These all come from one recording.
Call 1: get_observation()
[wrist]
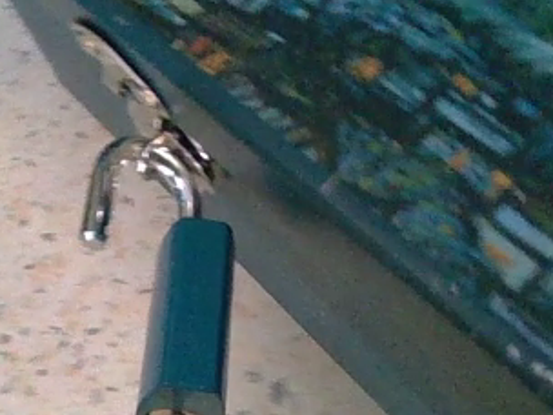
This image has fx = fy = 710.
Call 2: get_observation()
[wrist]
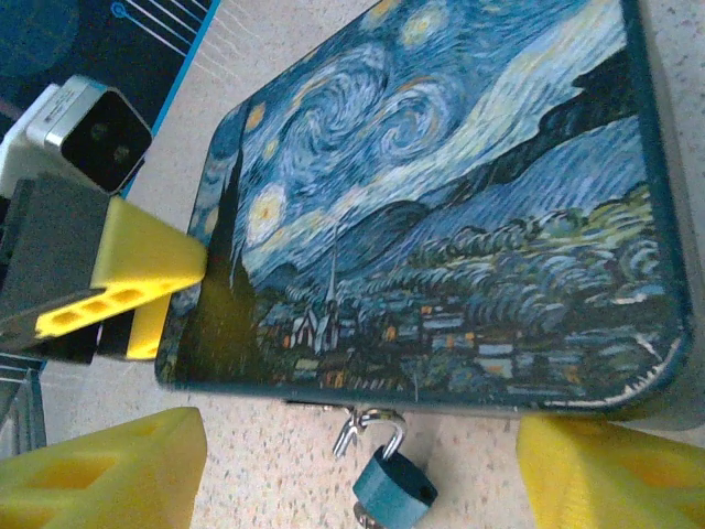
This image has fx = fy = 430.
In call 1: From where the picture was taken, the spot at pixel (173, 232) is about 10.0 cm away.
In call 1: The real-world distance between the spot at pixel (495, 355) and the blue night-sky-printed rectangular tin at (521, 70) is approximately 3.2 cm.
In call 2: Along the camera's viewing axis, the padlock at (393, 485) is 13.9 cm out.
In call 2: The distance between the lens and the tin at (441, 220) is 9.5 cm.
